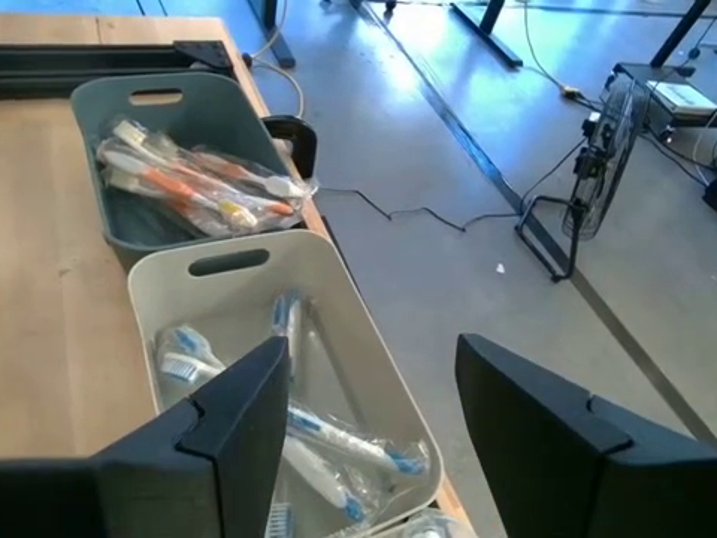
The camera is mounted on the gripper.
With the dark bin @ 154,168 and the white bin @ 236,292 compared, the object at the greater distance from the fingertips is the dark bin.
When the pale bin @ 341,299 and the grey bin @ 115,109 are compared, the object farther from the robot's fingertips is the grey bin.
